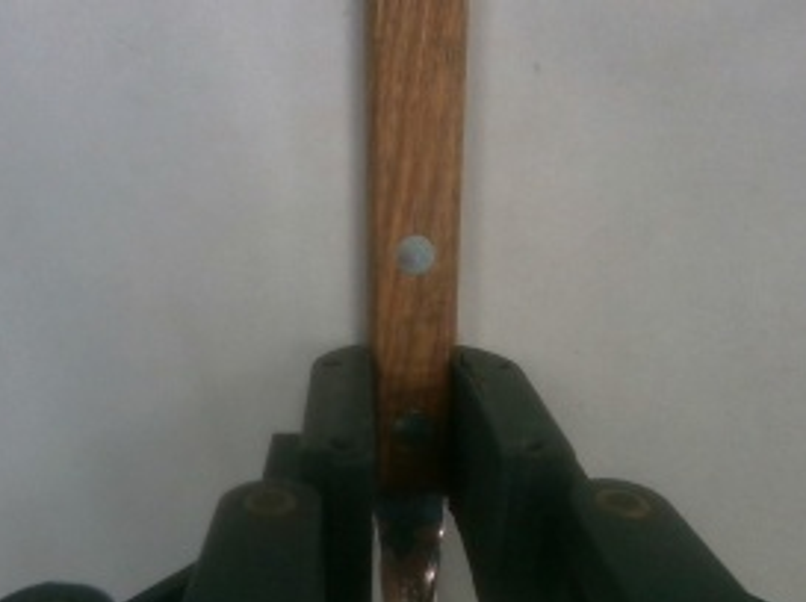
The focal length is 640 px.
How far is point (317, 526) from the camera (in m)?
0.063
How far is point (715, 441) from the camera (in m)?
0.111
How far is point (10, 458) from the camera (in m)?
0.110
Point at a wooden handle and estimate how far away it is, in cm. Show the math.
Pixel: (417, 314)
Edges: (370, 246), (456, 246)
Size in pixels = 456 - 370 = 86 px
True size ≈ 1.1 cm
Distance from the camera = focal length · true size / size in pixels = 640 · 1.1 / 86 = 8.2 cm
